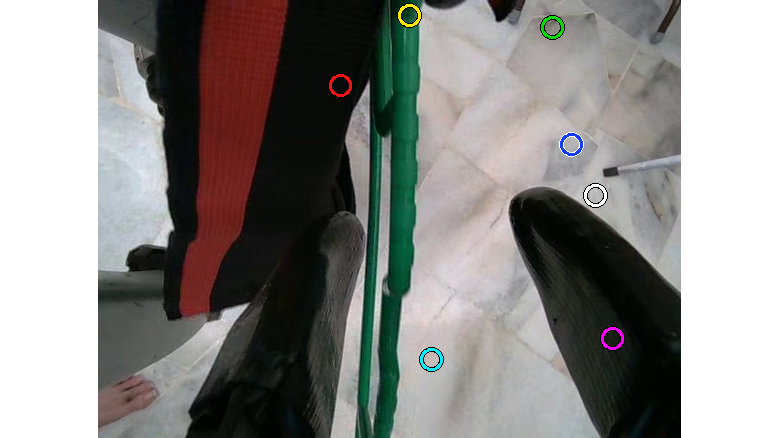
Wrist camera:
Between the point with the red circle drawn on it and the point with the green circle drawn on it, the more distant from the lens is the point with the green circle drawn on it.
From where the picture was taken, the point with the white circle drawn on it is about 97 centimetres away.
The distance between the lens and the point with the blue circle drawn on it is 97 centimetres.
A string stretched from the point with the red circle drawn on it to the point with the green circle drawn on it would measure 111 centimetres.
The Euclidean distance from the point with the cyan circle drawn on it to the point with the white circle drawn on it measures 60 centimetres.
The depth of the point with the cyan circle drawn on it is 81 centimetres.
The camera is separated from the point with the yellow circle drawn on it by 7 centimetres.
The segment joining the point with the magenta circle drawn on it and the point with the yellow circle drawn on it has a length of 7 centimetres.
